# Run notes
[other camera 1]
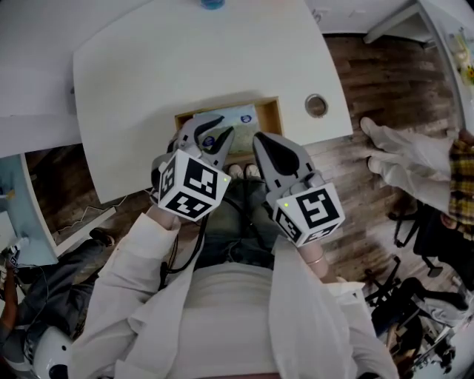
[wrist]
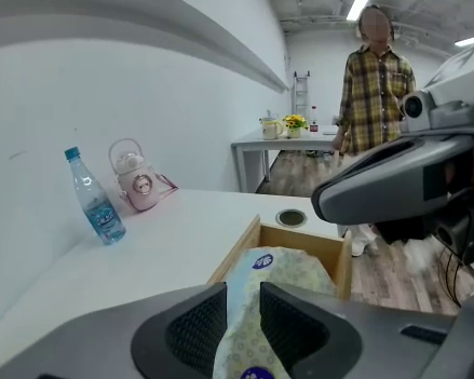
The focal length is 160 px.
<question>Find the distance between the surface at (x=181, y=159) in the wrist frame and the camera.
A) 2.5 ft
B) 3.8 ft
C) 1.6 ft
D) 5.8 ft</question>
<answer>A</answer>
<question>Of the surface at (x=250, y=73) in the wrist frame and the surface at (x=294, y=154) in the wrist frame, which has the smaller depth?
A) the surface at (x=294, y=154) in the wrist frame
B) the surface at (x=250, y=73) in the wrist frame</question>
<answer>B</answer>
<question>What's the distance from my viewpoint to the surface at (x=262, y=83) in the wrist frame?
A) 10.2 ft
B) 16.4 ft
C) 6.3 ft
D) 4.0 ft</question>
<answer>C</answer>
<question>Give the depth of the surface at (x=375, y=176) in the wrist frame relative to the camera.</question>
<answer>0.2 ft.</answer>
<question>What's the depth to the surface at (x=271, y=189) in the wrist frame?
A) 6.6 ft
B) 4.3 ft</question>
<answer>A</answer>
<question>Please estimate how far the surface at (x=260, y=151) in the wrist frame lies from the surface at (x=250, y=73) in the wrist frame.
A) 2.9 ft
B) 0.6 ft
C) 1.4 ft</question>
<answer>A</answer>
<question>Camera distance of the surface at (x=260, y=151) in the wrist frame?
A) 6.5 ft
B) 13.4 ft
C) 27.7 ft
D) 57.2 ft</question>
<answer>A</answer>
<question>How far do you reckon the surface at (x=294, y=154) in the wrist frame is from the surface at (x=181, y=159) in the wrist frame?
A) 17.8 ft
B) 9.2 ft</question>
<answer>B</answer>
